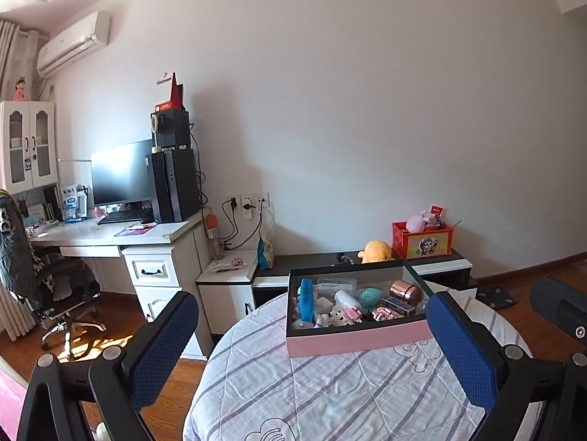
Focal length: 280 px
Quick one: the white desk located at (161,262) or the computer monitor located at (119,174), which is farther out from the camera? The computer monitor
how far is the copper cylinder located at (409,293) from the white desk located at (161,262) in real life 41.7 inches
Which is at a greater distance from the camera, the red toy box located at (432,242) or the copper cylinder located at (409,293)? The red toy box
